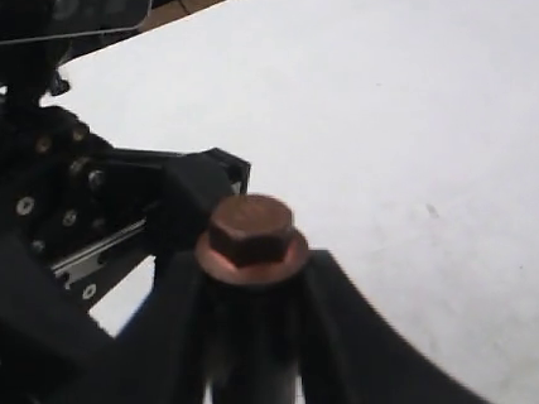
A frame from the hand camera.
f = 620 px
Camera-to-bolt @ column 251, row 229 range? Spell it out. eleven centimetres
